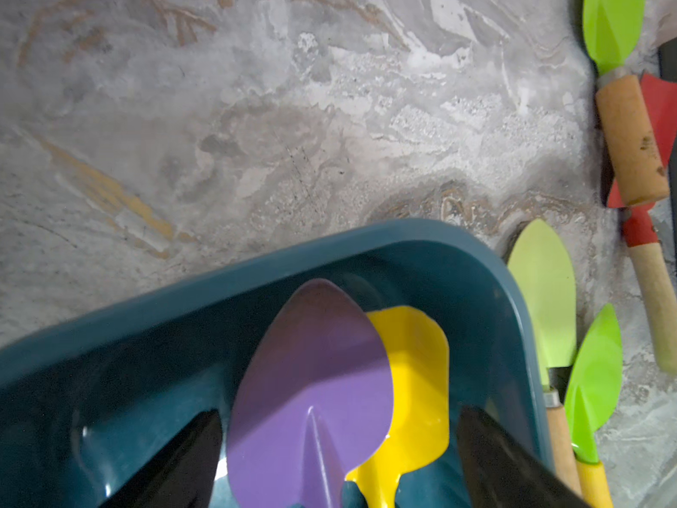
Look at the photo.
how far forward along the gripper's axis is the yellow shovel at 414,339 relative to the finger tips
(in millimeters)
Approximately 26 millimeters

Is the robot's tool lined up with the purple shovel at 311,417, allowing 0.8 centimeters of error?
Nope

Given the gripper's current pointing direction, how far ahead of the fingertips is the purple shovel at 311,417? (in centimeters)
Approximately 1.1 centimeters

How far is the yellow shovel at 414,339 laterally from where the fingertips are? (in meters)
0.029 meters to the right

